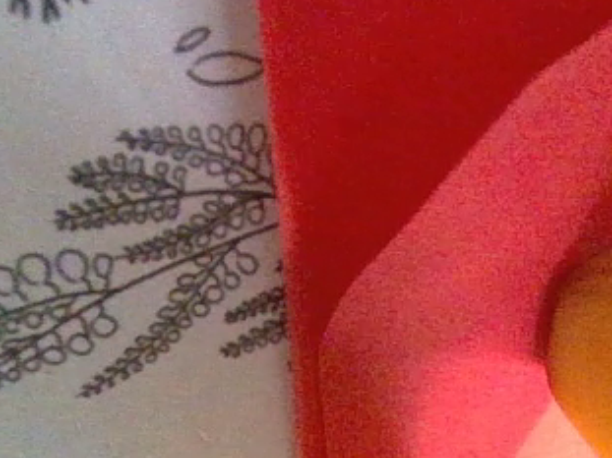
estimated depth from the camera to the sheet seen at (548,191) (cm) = 7.8
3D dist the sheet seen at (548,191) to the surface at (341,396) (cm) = 3.0
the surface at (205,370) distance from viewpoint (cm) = 7.0
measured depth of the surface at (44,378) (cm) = 6.3
